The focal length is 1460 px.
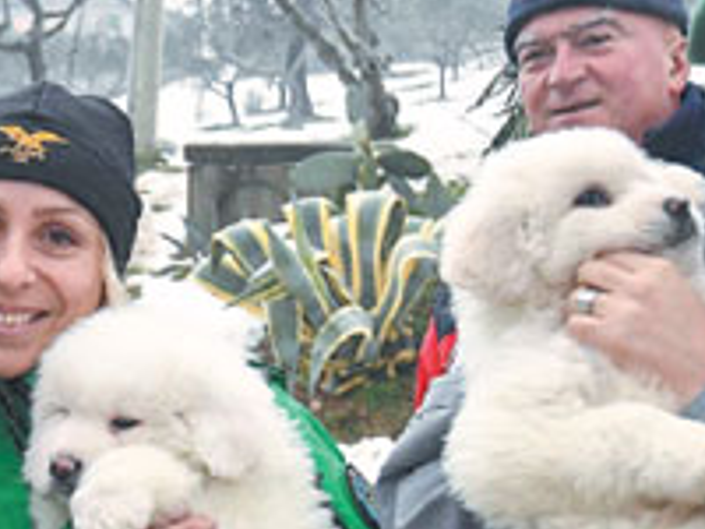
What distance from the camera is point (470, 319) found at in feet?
8.63

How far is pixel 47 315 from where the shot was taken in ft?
8.73

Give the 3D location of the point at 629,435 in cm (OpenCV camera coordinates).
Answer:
(40, 25, 220)

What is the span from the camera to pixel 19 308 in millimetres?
2617

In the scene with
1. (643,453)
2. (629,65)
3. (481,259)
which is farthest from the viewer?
(629,65)

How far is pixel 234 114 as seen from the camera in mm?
44502

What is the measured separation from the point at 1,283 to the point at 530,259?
0.93 meters

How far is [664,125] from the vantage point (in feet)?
12.5

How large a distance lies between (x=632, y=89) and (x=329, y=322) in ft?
17.3

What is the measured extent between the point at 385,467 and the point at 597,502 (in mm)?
384

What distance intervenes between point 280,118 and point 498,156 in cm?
3994

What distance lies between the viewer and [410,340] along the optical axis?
9697mm

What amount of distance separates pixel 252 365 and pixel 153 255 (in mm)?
11114

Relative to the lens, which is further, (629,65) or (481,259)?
(629,65)

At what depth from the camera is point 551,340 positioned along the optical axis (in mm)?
2448

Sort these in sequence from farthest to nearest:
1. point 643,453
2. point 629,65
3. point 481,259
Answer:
point 629,65 → point 481,259 → point 643,453

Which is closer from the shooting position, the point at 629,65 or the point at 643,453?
the point at 643,453

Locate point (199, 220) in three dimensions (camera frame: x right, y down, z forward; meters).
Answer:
(-1.73, -0.50, 16.44)

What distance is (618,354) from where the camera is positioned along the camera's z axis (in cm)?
234

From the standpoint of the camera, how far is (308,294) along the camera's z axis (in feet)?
30.3

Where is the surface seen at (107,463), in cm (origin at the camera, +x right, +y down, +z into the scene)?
(-41, 33, 239)

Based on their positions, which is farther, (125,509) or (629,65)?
(629,65)

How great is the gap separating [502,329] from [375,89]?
44.5 ft
